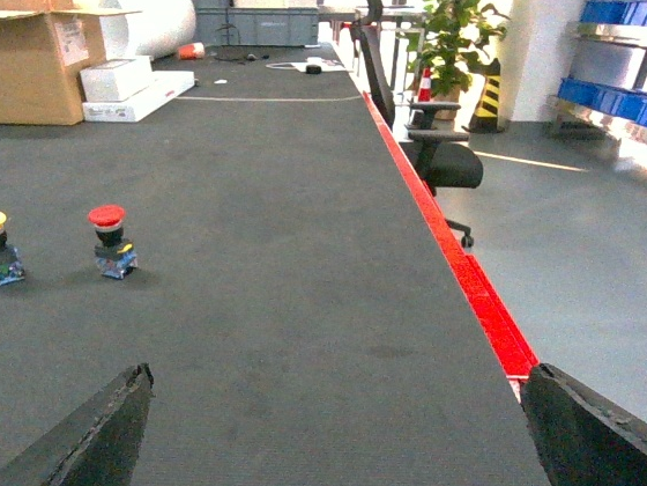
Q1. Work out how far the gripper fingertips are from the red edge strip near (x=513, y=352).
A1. 400 millimeters

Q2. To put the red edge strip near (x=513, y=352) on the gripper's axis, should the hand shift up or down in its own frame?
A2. down

